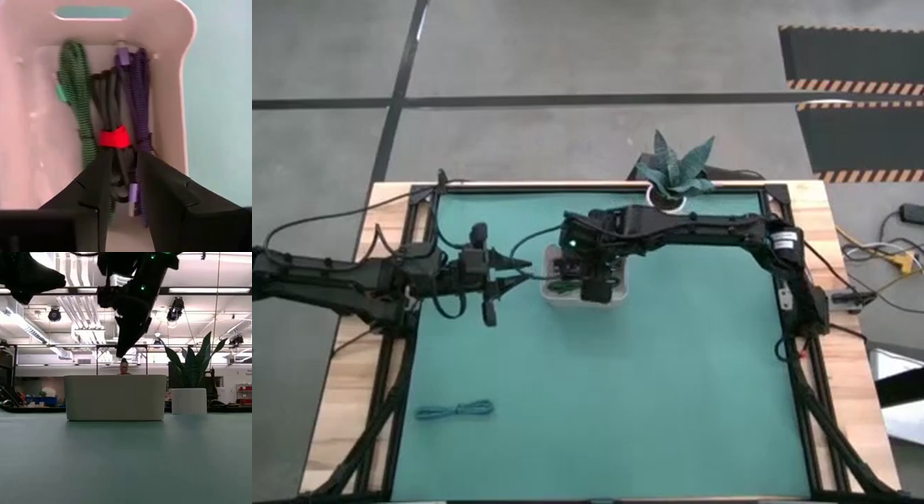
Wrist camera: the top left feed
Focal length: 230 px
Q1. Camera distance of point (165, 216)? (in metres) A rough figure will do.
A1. 0.08 m

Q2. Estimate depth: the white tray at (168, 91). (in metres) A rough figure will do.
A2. 0.20 m

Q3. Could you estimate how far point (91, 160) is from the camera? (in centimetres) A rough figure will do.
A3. 21 cm

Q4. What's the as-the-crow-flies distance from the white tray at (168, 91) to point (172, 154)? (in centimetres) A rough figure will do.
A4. 6 cm

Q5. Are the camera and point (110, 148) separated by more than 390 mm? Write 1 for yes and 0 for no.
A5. 0

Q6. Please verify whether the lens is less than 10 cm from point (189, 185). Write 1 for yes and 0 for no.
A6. 1

